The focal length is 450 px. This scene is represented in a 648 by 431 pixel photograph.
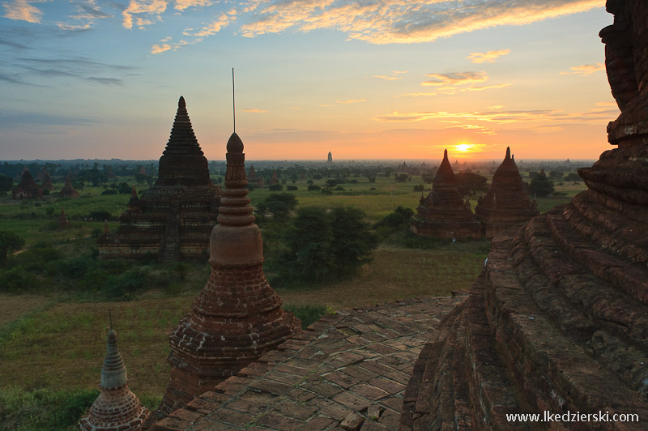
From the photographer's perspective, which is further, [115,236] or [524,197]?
[524,197]

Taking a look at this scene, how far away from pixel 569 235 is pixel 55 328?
1311 centimetres

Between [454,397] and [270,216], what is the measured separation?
31951 millimetres

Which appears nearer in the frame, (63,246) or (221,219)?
(221,219)

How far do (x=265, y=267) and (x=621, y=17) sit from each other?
1646 cm

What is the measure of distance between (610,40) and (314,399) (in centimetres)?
365

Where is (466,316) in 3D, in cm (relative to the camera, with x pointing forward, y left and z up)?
(315, -99, -71)

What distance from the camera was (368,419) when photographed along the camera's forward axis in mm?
3773

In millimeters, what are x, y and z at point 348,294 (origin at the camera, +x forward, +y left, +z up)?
(15367, -843, -2694)

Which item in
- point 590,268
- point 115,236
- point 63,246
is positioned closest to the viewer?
point 590,268

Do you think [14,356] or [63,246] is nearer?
[14,356]

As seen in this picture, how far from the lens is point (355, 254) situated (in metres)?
18.0

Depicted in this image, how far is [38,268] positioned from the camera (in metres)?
17.8

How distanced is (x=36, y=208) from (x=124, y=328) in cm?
3564

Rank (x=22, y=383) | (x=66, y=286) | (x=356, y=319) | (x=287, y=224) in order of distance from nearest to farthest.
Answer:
(x=356, y=319) < (x=22, y=383) < (x=66, y=286) < (x=287, y=224)

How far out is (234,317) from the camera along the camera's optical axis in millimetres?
5469

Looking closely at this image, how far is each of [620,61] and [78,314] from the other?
564 inches

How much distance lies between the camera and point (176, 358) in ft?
18.3

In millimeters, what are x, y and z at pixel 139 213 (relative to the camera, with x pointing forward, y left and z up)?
(19719, 8066, 89)

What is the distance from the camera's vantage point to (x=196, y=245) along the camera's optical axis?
19.4m

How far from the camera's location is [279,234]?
24844 mm

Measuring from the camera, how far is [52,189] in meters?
62.6

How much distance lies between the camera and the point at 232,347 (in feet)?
17.4
